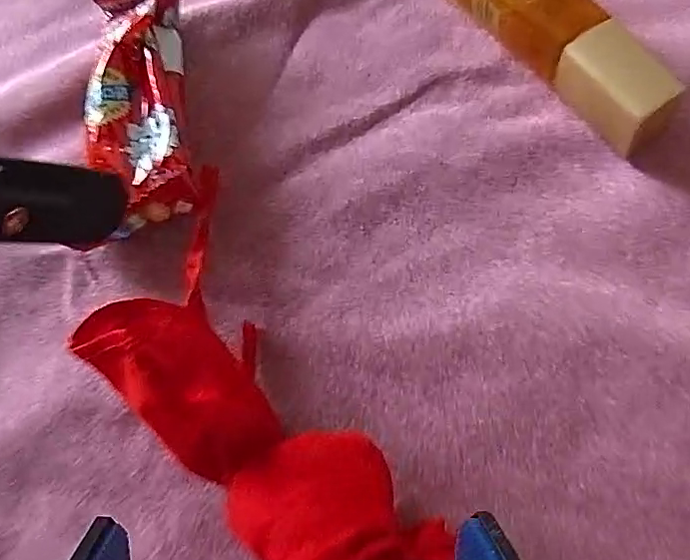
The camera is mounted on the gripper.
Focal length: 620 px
The depth of point (521, 486) is 160 millimetres.
Between point (600, 548) and point (624, 366), the distance is 53 millimetres.
From the lens, point (573, 381) is about 168 millimetres away.
The z-distance from the camera to point (342, 345) is 180 millimetres.
The estimated distance from point (521, 486) to point (198, 492) is 94 millimetres.
Point (624, 366) sits 168 millimetres from the camera.
